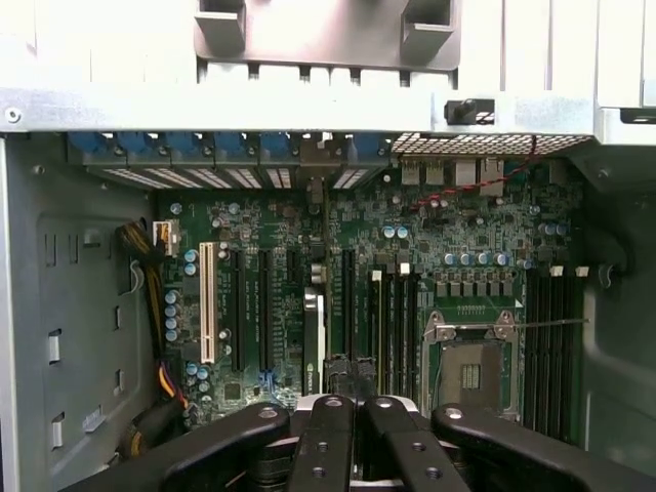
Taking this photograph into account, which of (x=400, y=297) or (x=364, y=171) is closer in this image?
(x=364, y=171)

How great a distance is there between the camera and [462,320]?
1.015ft

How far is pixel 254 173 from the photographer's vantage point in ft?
0.708

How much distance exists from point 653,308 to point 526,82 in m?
0.194

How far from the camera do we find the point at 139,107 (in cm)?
14.4

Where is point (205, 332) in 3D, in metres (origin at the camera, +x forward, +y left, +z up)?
(0.286, 0.086, -0.058)

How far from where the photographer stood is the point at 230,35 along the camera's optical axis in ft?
0.954

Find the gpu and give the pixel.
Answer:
(313,333)

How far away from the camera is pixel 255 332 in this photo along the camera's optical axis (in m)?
0.300

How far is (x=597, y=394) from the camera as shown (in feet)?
0.999

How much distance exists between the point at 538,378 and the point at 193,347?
266 mm

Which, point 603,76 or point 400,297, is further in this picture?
point 603,76

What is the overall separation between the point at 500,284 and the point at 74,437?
28.5 cm

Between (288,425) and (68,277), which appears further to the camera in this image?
(68,277)

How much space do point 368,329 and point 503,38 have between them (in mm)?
259

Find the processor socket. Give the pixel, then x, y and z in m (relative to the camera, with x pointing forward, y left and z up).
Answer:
[468, 369], at (0.310, -0.110, -0.092)

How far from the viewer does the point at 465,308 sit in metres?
0.309

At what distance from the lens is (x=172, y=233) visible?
0.901 feet

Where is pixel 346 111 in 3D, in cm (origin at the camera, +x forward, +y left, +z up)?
(15.0, -0.7, 5.2)
